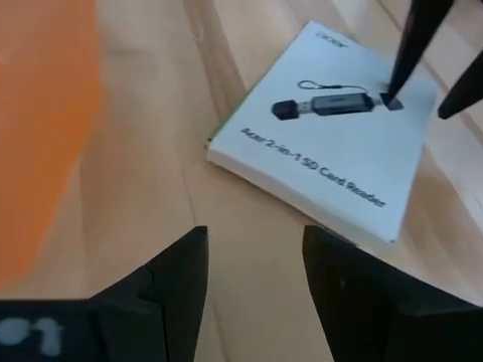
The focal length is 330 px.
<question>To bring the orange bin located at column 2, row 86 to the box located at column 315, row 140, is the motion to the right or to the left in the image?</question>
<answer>Right</answer>
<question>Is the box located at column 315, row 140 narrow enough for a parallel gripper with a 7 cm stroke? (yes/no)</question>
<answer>No</answer>
